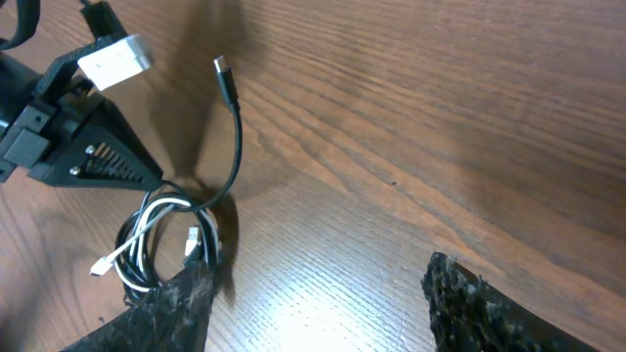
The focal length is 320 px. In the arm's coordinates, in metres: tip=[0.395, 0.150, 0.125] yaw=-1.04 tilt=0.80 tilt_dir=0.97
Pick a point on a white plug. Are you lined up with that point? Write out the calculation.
White plug: pixel (120, 60)
Where the gripper would land if it went straight down: (392, 277)
Offset right in the picture ~ -0.153 m
Offset up in the picture ~ 0.142 m
Picture right, in the arm's axes = (cos(yaw), sin(yaw)) = (cos(-1.04), sin(-1.04)) = (0.506, -0.862)
Picture up, in the arm's axes = (-sin(yaw), cos(yaw)) = (0.862, 0.506)
Move = offset right * picture right + offset up * picture up = -0.153 * (0.506, -0.862) + 0.142 * (0.862, 0.506) = (0.045, 0.204) m
New position = tip + move = (0.395, 0.150) + (0.045, 0.204) = (0.440, 0.354) m
Distance to move = sqrt(0.045**2 + 0.204**2) = 0.209 m
Lined up (within 0.02 m)? 0.209 >= 0.02, so no
